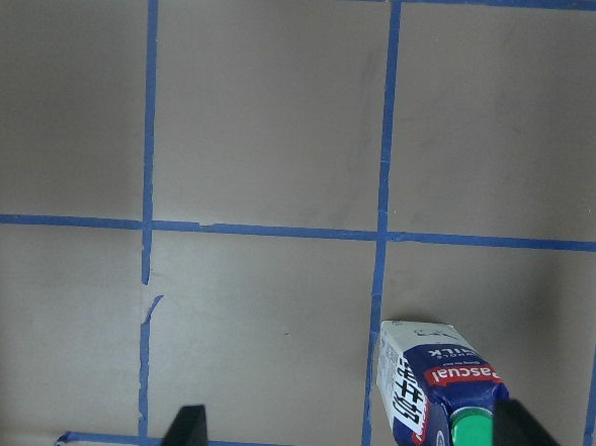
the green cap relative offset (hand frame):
Right: 9.1 cm, down: 7.2 cm, forward: 14.0 cm
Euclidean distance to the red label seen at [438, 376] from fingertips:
19.0 cm
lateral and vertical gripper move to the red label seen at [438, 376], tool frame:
Right: 7.7 cm, down: 5.2 cm
